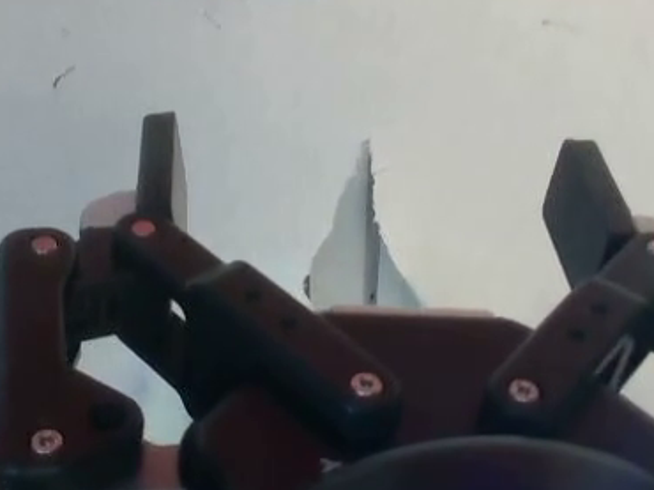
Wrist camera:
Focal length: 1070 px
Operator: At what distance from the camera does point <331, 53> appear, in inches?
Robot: 20.1 in
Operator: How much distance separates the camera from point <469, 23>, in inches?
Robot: 19.9 in
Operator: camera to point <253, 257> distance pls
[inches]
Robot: 23.6 in
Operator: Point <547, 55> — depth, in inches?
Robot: 20.6 in
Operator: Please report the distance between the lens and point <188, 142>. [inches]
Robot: 21.3 in
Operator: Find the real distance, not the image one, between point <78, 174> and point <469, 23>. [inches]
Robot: 8.1 in
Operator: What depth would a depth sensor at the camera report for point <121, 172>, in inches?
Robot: 21.7 in
